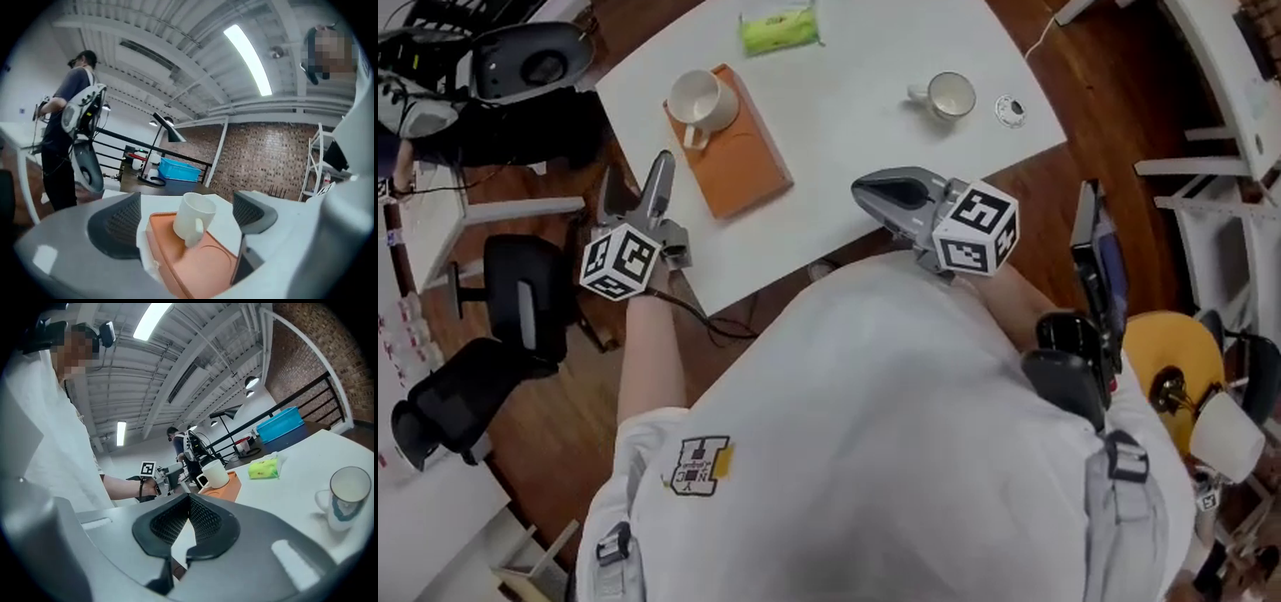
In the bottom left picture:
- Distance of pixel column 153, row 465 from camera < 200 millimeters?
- No.
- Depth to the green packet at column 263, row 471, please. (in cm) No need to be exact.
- 29 centimeters, roughly.
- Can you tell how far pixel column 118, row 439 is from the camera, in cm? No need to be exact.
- 227 centimeters from the camera.
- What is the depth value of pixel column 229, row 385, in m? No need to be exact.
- I'd estimate 3.60 meters.
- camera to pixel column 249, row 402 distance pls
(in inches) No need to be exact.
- Around 161 inches.
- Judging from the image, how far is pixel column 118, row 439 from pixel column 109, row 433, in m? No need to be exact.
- Estimated: 0.79 meters.
